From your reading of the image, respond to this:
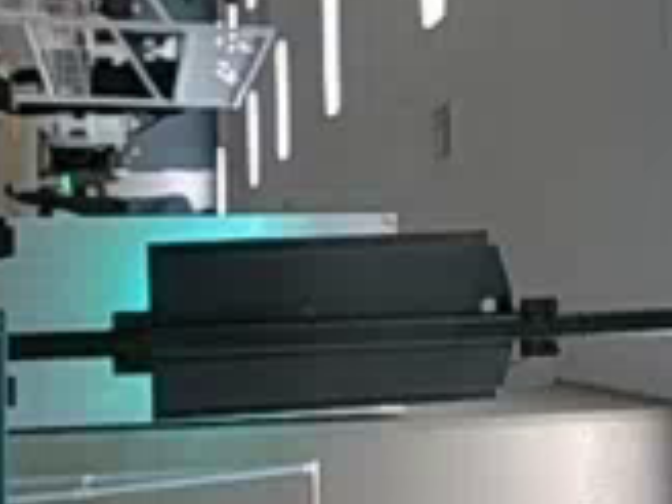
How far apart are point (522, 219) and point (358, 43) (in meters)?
2.491

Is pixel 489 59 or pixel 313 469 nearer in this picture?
pixel 313 469

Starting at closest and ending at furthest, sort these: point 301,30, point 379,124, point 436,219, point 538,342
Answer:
point 538,342
point 436,219
point 379,124
point 301,30

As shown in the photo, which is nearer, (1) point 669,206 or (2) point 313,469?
(2) point 313,469

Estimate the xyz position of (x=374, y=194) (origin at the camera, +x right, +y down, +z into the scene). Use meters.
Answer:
(0.221, -0.346, 5.335)

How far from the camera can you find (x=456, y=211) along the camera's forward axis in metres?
4.205

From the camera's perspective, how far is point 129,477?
2.216m

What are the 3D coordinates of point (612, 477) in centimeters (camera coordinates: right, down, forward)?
(76.2, 62.5, 256.2)

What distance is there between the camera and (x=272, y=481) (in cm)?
235.9

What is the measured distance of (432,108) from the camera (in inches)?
177.71

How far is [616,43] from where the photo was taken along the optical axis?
9.742 ft

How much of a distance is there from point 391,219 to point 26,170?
423.2 cm

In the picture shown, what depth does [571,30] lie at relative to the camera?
324.9cm

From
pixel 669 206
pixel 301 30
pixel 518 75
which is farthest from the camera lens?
pixel 301 30

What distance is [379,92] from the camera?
5.308m

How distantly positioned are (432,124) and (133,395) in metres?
2.616

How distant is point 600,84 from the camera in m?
3.074

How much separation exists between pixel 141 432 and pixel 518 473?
1029 mm

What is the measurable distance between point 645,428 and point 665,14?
4.028 feet

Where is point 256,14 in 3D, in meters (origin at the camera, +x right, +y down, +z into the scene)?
(-0.635, -1.868, 6.870)

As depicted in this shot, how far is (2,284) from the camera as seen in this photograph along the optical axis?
2292 millimetres

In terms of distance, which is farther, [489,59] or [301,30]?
[301,30]

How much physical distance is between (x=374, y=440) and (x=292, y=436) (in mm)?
222
